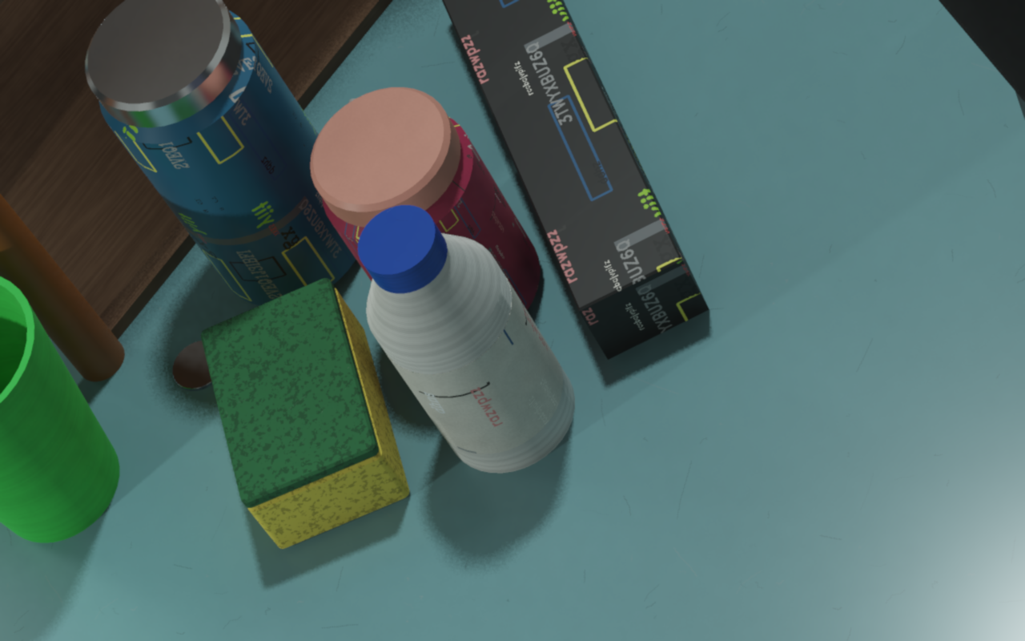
* **spatial distance the sponge seen at (303, 414) to the bottle seen at (464, 342):** 0.10 meters
* **the sponge seen at (303, 414) depth:** 1.36 meters
* **the bottle seen at (464, 342) depth value:** 1.29 meters
* **the jar seen at (218, 141) camera distance:** 1.35 meters
* **the spot at pixel (440, 266)–the coin seen at (192, 368) distance:** 0.20 meters
